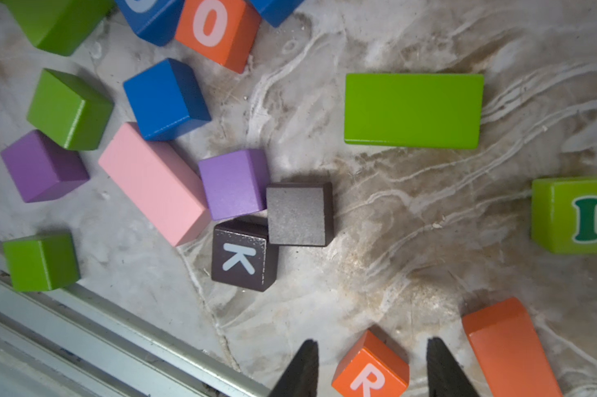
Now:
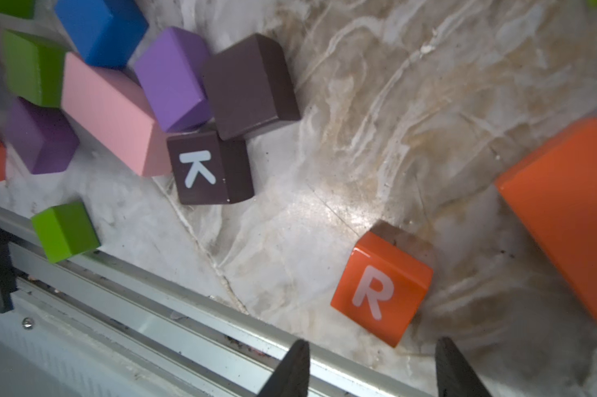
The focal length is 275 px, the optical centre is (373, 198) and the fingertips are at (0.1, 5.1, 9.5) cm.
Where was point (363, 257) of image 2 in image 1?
[366, 356]
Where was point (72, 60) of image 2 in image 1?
[127, 130]
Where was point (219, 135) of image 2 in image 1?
[268, 240]
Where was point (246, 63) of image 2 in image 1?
[310, 200]
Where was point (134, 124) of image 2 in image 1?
[182, 205]
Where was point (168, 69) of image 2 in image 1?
[235, 178]
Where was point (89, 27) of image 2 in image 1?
[159, 114]
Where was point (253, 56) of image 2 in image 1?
[317, 198]
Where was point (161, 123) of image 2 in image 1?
[213, 214]
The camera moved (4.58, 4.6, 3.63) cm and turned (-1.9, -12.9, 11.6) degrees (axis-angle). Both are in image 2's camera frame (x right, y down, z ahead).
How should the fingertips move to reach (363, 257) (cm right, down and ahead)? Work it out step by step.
Same point in image 1: (366, 356)
Lens distortion: small
With the camera's turn undone = (366, 356) rotated by (1.9, 12.9, -11.6) degrees = (460, 341)
Parallax in x = 460 - 363 = 97 px
Pixels from centre = 460 - 373 = 87 px
Depth = (focal length · move right - pixels from centre · move ahead) / parallax = (275 · 4.58 - 87 · 3.63) / 97 = (1259.5 - 315.81) / 97 = 943.69 / 97 = 9.7 cm
Right of the camera = (x - centre x) · depth / focal length = (363 - 373) · 9.7 / 275 = -0.4 cm
Down from the camera = (y - centre y) · depth / focal length = (257 - 198) · 9.7 / 275 = 2.1 cm
Offset = (right, down, depth) - fingertips = (-0.4, 2.1, 9.7) - (0.1, 5.1, 9.5) = (-0.5, -3.0, 0.2) cm
Would closing now pinch that exact spot? no
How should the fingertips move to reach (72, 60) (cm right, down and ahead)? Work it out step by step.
Same point in image 1: (127, 130)
Lens distortion: small
With the camera's turn undone = (127, 130) rotated by (1.9, 12.9, -11.6) degrees = (212, 169)
Parallax in x = 212 - 72 = 140 px
Pixels from centre = 212 - 373 = -161 px
Depth = (focal length · move right - pixels from centre · move ahead) / parallax = (275 · 4.58 - (-161) · 3.63) / 140 = (1259.5 - (-584.43)) / 140 = 1843.93 / 140 = 13.2 cm
Right of the camera ≈ -14.5 cm
Down from the camera ≈ -6.1 cm
Offset = (right, down, depth) - fingertips = (-14.5, -6.1, 13.2) - (0.1, 5.1, 9.5) = (-14.6, -11.2, 3.7) cm
Would closing now pinch that exact spot? no
